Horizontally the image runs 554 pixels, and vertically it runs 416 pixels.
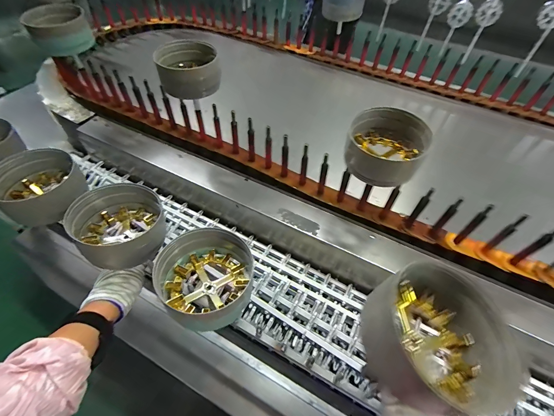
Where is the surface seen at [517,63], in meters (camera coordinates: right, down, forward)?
(0.717, -0.429, 0.839)

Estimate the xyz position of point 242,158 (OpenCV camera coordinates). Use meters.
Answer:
(-0.092, -0.132, 0.749)

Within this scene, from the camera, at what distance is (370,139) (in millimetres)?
550

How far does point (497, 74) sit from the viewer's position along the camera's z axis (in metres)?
0.877

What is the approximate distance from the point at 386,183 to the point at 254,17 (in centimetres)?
102.2

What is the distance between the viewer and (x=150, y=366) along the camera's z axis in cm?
111.4

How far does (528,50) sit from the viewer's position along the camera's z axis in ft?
5.533

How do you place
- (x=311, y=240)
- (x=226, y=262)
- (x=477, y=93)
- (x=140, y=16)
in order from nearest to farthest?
(x=226, y=262)
(x=311, y=240)
(x=477, y=93)
(x=140, y=16)

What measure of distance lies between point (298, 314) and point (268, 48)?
1.093 meters

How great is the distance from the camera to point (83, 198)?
463 millimetres

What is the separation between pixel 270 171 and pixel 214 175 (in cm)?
20.8

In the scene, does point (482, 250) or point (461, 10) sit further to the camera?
point (461, 10)

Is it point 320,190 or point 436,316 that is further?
point 320,190

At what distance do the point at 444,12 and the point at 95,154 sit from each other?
213.0cm

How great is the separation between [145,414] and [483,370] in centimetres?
120.7

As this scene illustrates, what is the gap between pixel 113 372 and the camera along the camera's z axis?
1.054 metres

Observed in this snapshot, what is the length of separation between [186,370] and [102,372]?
55.0 cm

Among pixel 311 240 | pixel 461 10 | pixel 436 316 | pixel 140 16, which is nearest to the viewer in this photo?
pixel 436 316

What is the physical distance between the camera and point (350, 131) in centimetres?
51.1

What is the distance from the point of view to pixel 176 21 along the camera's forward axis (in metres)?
1.292

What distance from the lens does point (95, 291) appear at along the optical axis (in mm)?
455

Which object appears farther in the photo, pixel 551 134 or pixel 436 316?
pixel 551 134

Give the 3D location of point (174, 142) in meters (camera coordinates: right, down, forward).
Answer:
(-0.300, -0.193, 0.825)
